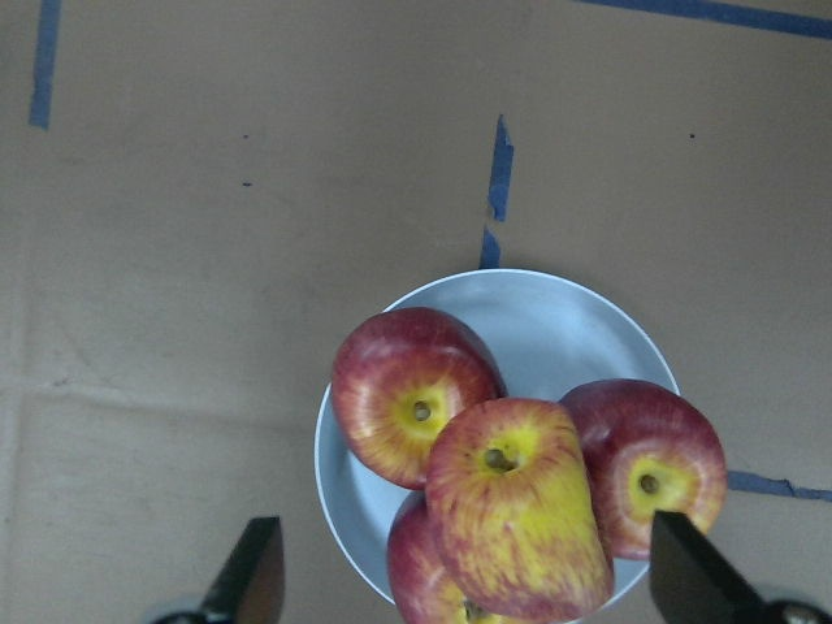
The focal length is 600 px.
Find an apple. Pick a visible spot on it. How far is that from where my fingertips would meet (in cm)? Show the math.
Where the fingertips would meet: at (464, 533), depth ≈ 16.0 cm
Apple: at (507, 490), depth ≈ 18.7 cm
Ahead = object depth - fingertip depth = 18.7 - 16.0 = 2.7 cm
Right of the fingertips ≈ 1.5 cm
Down from the fingertips ≈ -0.3 cm
Distance = √(ahead² + right² + down²) = √(2.7² + 1.5² + (-0.3)²) = 3.1 cm
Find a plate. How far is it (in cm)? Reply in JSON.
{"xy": [555, 337], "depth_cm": 30.4}
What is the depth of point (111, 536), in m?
0.313
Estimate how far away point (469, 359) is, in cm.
24.2
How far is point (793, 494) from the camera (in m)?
0.313
